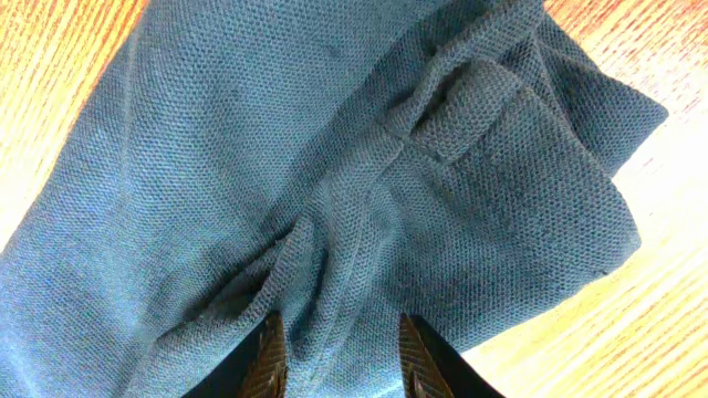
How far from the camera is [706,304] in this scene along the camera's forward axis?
0.434ft

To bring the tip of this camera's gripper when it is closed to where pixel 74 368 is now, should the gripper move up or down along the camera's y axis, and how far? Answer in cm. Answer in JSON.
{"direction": "down", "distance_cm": 2.3}

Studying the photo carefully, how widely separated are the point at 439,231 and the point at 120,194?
0.088 meters

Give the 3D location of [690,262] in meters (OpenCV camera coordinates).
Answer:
(0.122, 0.023, 0.127)

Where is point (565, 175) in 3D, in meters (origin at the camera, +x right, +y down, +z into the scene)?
(0.050, -0.005, 0.084)

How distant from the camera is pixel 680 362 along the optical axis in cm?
14.0

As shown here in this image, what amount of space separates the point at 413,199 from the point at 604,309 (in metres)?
0.094

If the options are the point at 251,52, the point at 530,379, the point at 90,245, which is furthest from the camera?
the point at 530,379

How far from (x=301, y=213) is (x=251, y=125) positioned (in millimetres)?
30

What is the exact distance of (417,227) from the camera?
103 mm

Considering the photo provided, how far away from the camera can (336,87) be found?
0.322ft

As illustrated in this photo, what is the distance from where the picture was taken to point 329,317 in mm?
108

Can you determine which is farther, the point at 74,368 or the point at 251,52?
the point at 74,368

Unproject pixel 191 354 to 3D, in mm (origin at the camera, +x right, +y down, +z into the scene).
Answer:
(-48, 48, 108)

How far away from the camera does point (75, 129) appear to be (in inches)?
3.66

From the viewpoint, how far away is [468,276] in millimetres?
100

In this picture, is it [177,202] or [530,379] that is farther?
[530,379]

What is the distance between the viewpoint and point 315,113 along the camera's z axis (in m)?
0.100

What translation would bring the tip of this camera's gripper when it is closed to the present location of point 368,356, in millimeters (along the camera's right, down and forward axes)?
(6, 14, 16)

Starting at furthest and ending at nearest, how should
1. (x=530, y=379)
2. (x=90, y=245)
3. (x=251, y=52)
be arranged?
(x=530, y=379) > (x=90, y=245) > (x=251, y=52)

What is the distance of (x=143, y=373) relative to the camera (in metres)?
0.116

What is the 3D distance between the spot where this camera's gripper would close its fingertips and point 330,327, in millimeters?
16

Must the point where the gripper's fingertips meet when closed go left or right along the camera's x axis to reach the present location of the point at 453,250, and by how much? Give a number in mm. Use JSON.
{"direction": "right", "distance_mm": 29}

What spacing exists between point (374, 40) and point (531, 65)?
0.134 feet

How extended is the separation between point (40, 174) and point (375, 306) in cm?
11.9

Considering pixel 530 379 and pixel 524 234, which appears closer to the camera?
pixel 524 234
